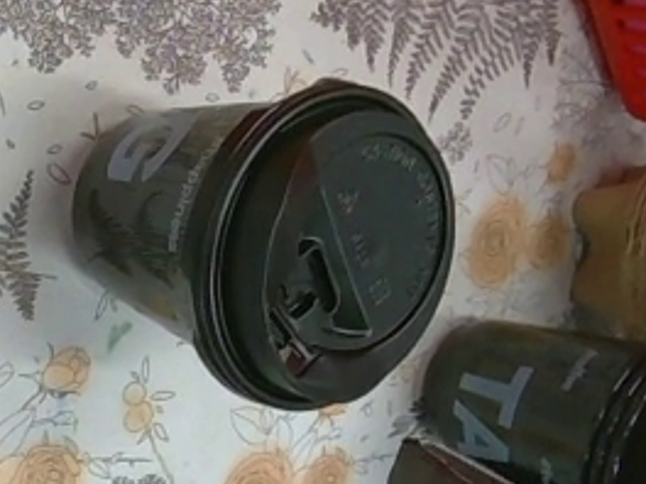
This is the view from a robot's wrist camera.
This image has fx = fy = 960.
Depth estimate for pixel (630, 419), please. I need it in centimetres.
approx. 38.3 cm
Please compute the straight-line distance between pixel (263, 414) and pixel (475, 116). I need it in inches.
approx. 6.5 in
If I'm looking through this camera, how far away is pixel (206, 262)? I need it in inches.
approx. 9.3 in
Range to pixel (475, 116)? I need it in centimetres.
approx. 45.3 cm
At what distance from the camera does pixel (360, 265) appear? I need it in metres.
approx. 0.267 m
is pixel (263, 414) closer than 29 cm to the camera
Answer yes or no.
no
